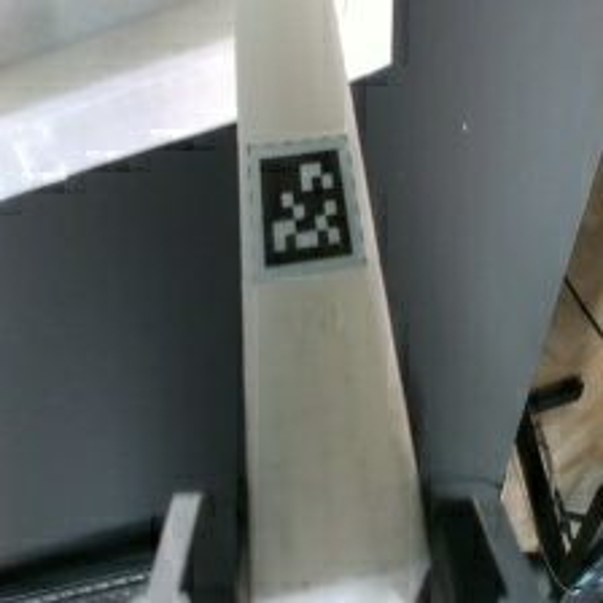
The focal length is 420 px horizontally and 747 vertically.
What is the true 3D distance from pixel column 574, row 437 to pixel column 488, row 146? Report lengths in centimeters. 266.9 cm
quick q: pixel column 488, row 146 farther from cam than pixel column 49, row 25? Yes
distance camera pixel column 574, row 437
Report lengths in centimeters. 247.4 cm
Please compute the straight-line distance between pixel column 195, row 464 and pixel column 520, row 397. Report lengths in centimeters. 34.2 cm
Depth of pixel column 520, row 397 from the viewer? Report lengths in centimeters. 44.8 cm
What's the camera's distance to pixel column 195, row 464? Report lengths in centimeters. 44.0 cm
